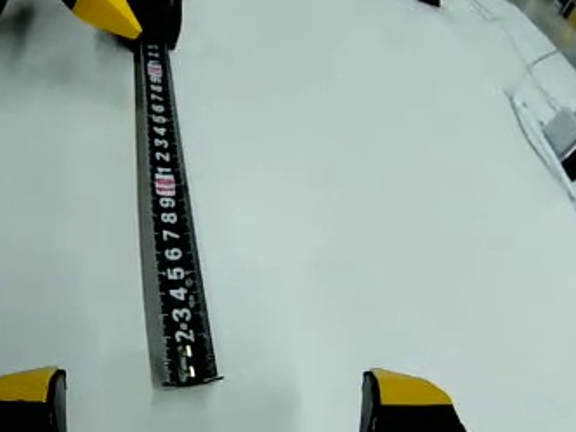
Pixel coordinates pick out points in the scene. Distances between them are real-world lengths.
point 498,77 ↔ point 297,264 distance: 15.9 inches
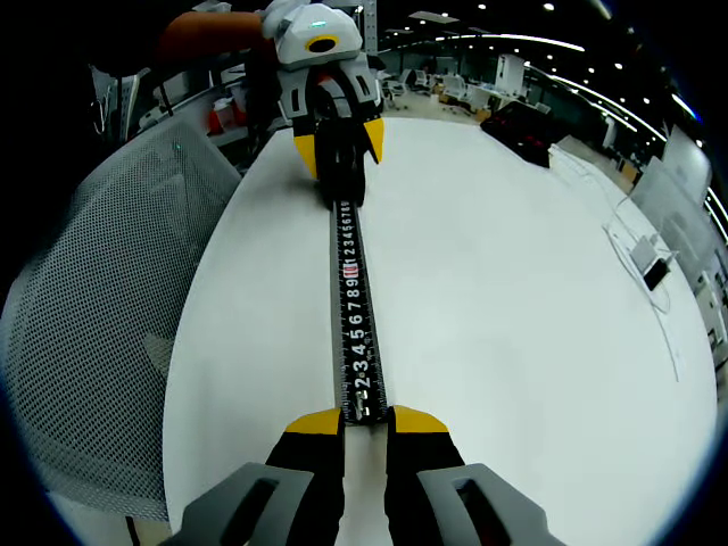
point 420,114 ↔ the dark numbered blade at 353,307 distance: 134.3 inches
